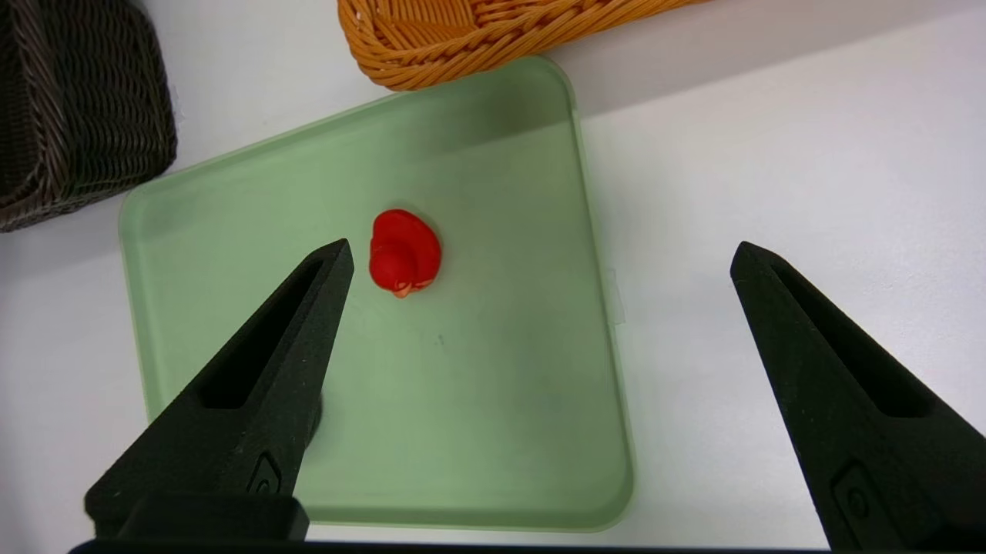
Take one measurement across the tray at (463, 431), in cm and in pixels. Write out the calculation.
Real span ≈ 27.8 cm
Edge pixels: (342, 112), (405, 524)
Span in pixels = sqrt((405 - 342)^2 + (524 - 112)^2) = 417 px
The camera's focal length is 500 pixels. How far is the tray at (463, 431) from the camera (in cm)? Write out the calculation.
Depth = focal length * real span / span in pixels = 500 * 27.8 / 417 = 33.3 cm
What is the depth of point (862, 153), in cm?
23.5
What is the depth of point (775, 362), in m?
0.094
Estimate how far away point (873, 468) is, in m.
0.066
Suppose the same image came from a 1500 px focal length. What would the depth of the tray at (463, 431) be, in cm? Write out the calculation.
Depth = focal length * real span / span in pixels = 1500 * 27.8 / 417 = 100.0 cm
